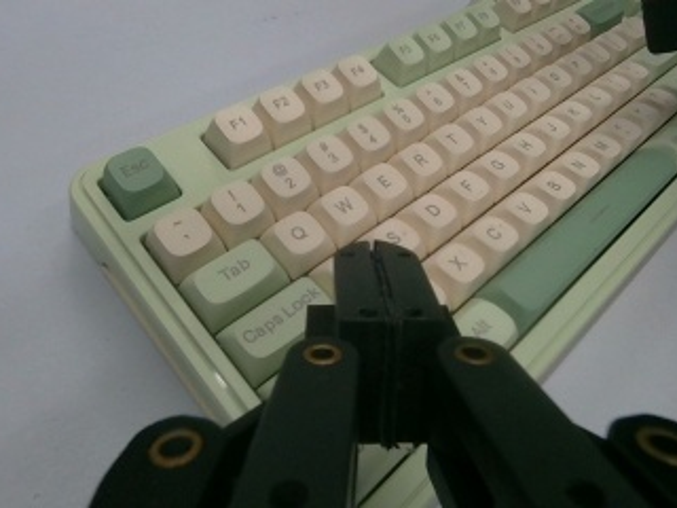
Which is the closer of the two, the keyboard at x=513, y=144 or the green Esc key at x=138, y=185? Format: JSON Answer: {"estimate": "green Esc key"}
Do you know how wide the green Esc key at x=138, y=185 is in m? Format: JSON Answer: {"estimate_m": 0.018}
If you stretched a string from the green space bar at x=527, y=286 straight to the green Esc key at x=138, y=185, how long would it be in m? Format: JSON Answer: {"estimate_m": 0.123}
